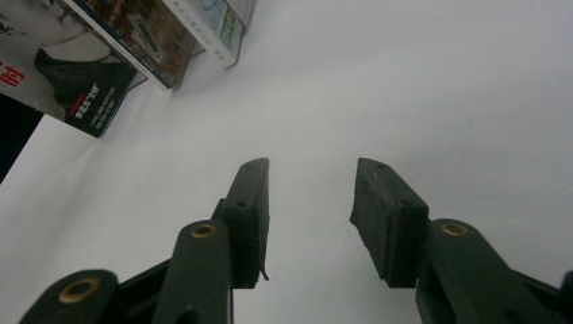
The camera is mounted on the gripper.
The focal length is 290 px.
Operator: Who's farther from the camera here, the spot at pixel (287, 226) or the spot at pixel (310, 38)?
Robot: The spot at pixel (310, 38).
Operator: For this image, determine the depth of the spot at pixel (403, 191). Measure in inches. Roughly is fine.
Robot: ~3 inches.
Operator: For this photo, is the spot at pixel (202, 49) or the spot at pixel (396, 142) closer to the camera?
Robot: The spot at pixel (396, 142).
Operator: What depth does the camera see the spot at pixel (270, 157) at in inches? Roughly is fine.
Robot: ~7 inches.
Operator: What's the depth of the spot at pixel (273, 120) in this frame in inches? Roughly is fine.
Robot: ~8 inches.
